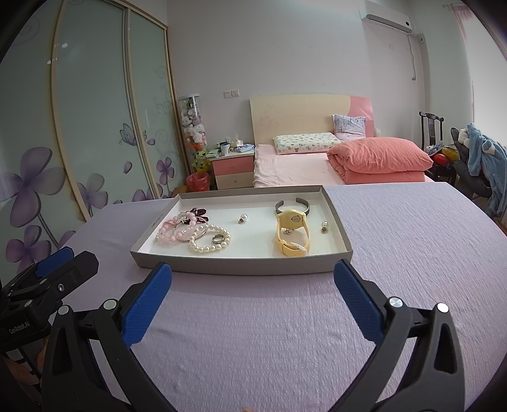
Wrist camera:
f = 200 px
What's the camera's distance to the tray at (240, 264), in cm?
Approx. 23.8 cm.
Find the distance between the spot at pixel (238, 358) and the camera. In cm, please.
Approx. 15.2 cm.
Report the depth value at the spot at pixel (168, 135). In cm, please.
Approx. 188.2 cm.
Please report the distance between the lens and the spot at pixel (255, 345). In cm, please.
Approx. 16.4 cm.
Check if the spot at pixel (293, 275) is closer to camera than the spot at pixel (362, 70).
Yes.
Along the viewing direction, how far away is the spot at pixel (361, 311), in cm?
Approx. 7.0 cm.
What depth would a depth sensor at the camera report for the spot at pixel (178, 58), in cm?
Approx. 173.1 cm.
